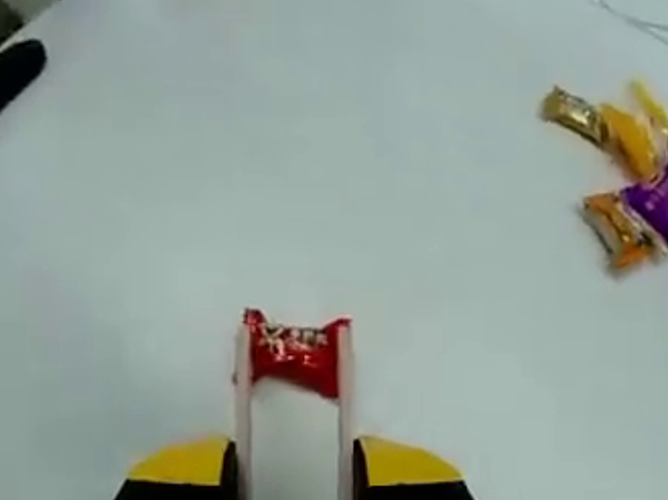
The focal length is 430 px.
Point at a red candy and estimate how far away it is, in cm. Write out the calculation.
Position in the image: (299, 356)
Edges: (250, 349), (337, 358)
Size in pixels = sqrt((337 - 250)**2 + (358 - 349)**2) = 87 px
Physical size ~ 3.3 cm
Distance = focal length * physical size / size in pixels = 430 * 3.3 / 87 = 16.3 cm
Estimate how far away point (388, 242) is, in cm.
18.6
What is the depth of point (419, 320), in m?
0.167
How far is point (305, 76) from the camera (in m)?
0.246
